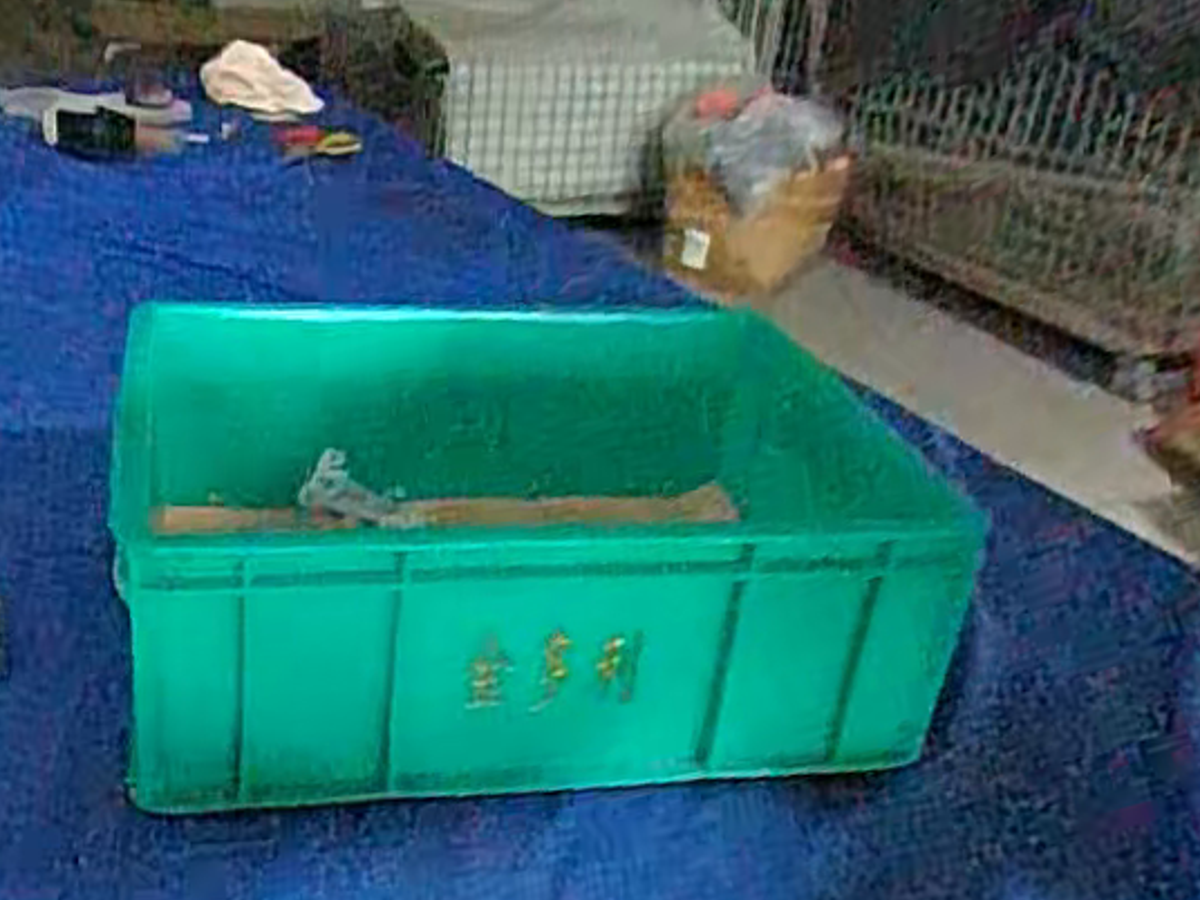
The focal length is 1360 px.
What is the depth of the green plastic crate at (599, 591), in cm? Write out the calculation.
Edges: (113, 547), (985, 547)
Real size ≈ 49.2 cm
Apparent size = 985 − 113 = 872 px
Depth = focal length × real size / apparent size = 1360 × 49.2 / 872 = 76.7 cm
